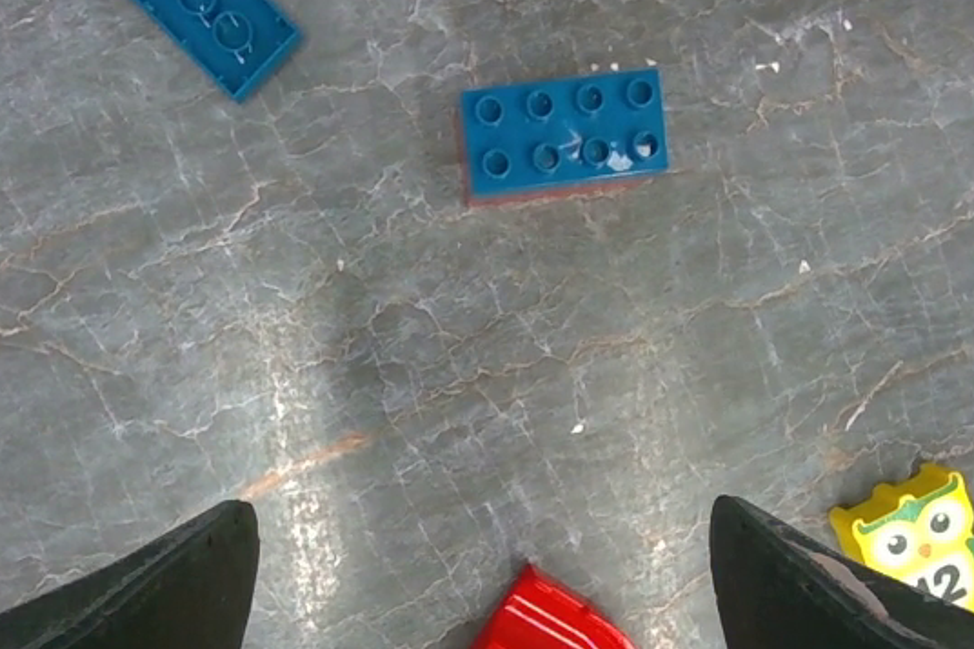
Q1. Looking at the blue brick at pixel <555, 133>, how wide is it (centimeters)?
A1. 3.4 centimeters

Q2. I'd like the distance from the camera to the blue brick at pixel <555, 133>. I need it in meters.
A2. 0.247 meters

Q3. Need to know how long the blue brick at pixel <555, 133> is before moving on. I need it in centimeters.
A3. 6.5 centimeters

